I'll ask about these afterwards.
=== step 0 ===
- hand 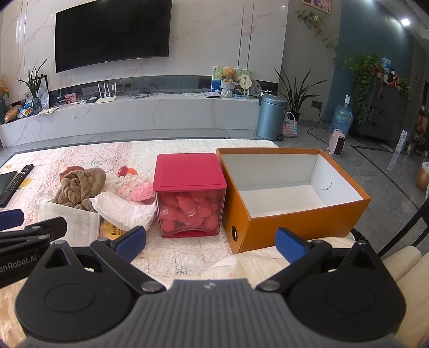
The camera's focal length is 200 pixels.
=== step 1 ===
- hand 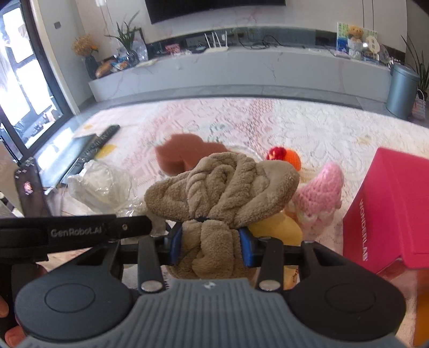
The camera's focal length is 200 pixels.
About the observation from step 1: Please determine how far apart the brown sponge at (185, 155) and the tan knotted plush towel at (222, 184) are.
Around 15.5 cm

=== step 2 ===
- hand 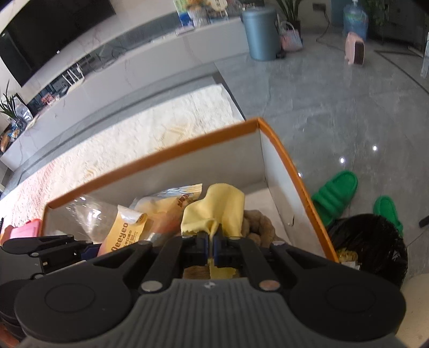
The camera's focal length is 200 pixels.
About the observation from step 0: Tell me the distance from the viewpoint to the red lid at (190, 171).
Around 33.8 cm

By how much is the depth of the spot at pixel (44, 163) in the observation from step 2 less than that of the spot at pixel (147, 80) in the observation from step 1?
35.1 cm

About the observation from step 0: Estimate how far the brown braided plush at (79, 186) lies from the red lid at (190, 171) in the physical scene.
Around 23.7 cm

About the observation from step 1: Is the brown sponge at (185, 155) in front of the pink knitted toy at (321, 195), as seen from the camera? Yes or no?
No

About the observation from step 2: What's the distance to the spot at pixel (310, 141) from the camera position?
Around 76.3 cm

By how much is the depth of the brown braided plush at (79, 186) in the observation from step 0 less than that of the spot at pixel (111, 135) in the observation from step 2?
8.9 cm

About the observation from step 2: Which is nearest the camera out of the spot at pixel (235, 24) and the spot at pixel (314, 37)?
The spot at pixel (235, 24)

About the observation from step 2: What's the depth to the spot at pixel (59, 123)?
Around 146.3 cm

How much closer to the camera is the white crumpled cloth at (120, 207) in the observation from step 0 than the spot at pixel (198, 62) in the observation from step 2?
102.7 cm

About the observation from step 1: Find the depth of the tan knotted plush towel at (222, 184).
Around 12.1 cm

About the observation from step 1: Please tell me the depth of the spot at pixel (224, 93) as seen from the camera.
Around 147.7 cm

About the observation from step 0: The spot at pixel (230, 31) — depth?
Around 153.2 cm

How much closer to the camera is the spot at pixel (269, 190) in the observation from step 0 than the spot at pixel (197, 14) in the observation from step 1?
80.7 cm

